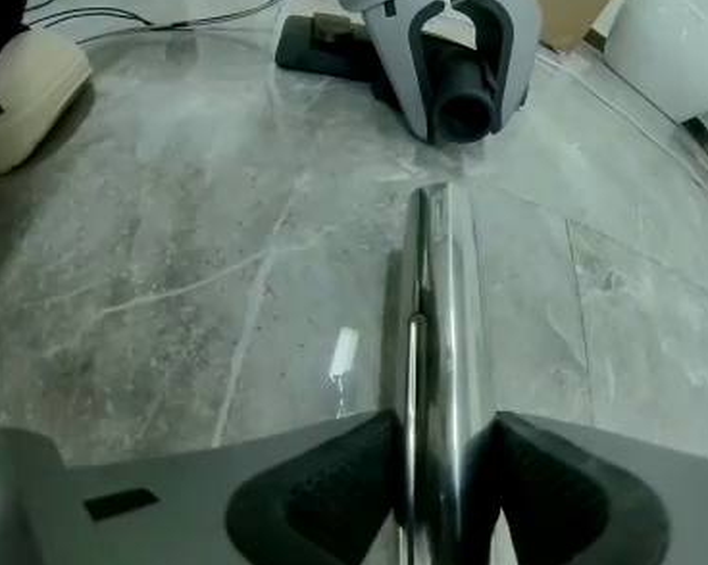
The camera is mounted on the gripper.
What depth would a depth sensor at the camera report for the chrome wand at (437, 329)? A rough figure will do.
105 mm
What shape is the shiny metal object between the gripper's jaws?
a long, straight tube
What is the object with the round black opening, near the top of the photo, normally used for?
vacuuming floors
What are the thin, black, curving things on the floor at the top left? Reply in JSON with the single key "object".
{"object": "cables"}
